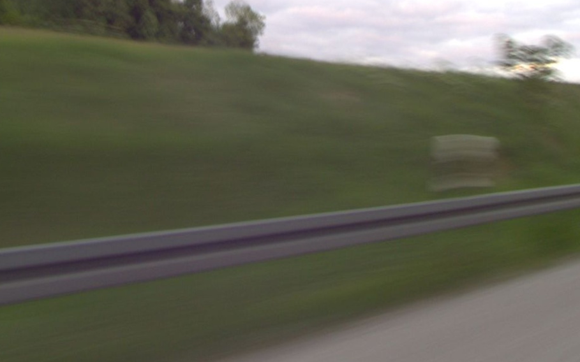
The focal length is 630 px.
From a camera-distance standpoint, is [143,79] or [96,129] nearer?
[96,129]

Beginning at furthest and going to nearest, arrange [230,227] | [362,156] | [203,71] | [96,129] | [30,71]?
[203,71], [362,156], [30,71], [96,129], [230,227]

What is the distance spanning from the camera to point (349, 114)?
12934 millimetres

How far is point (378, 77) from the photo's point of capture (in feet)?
58.8

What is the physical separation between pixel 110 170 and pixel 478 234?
183 inches

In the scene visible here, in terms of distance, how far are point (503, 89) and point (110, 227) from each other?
17266mm

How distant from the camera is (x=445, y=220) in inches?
263

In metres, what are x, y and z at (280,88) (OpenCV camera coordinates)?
(-0.20, -1.82, 12.93)

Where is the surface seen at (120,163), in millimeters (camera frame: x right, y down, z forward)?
(-2203, -219, 8043)

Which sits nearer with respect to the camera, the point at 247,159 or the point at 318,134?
the point at 247,159

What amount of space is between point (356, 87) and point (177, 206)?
859 cm

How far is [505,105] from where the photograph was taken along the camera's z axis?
1901 cm

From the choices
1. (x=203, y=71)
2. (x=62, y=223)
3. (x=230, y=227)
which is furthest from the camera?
(x=203, y=71)

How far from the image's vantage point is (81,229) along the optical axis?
21.5 ft

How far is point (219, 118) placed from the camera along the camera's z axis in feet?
33.3

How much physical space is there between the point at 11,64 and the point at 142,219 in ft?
11.3

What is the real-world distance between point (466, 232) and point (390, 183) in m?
3.54

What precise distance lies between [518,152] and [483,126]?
0.99 metres

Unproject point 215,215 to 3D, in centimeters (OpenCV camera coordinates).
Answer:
(-94, 42, 797)

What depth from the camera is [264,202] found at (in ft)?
28.3

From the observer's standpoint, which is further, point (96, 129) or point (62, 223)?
point (96, 129)

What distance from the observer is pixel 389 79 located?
17794 mm

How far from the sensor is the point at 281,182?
372 inches
